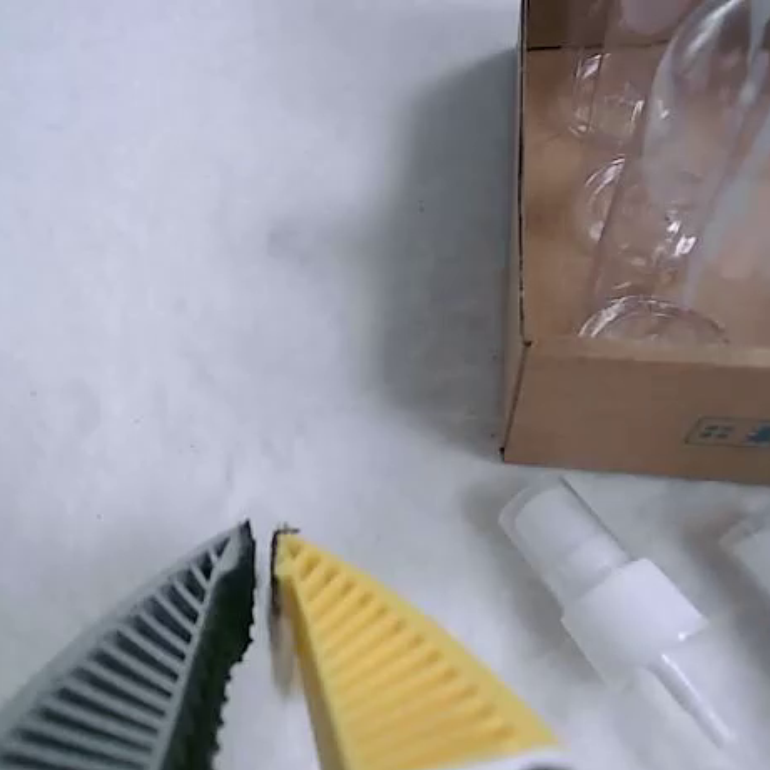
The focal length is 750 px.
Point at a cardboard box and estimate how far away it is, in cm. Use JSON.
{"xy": [732, 413], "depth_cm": 13.6}
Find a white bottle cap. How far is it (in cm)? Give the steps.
Pixel: (555, 530)
Edge pixels: (525, 491), (597, 583)
Span in the image = sqrt((597 - 525)**2 + (583 - 491)**2) = 117 px
Actual span ~ 2.4 cm
Depth = focal length * actual span / span in the image = 750 * 2.4 / 117 = 15.4 cm
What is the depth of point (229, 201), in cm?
22.0
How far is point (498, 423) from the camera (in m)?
0.18
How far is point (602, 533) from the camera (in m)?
0.16
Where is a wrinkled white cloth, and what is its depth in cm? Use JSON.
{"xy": [134, 276], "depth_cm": 21.4}
